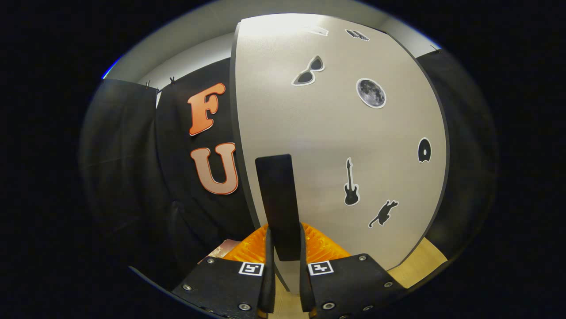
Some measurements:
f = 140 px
est. distance the spot at pixel x=380, y=179 to the spot at pixel x=276, y=131 (mm): 145
line length the spot at pixel x=379, y=100 to the spot at pixel x=296, y=237 (mm): 205
the dark upright handle distance from viewpoint (mm): 119
